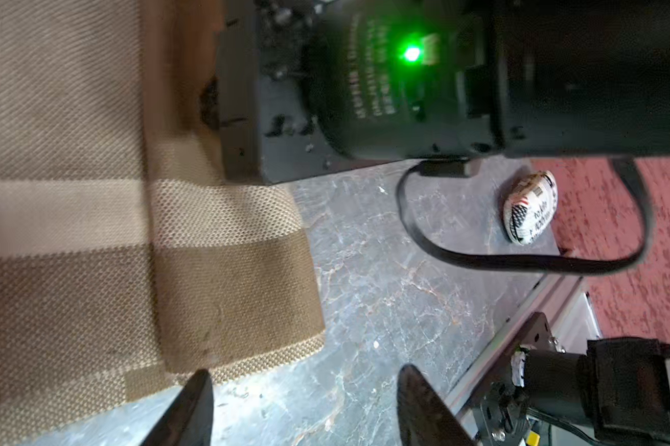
Estimate the distance between the fingertips and the scarf at column 59, row 96.
Answer:
167 mm
